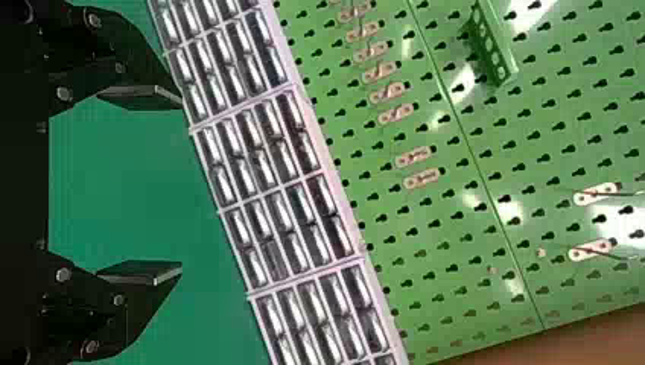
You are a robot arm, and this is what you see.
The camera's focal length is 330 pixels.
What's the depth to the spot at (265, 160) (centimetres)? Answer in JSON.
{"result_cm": 59.5}
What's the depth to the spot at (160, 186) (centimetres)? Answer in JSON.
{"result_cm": 49.7}
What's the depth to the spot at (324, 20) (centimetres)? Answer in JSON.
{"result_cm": 74.1}
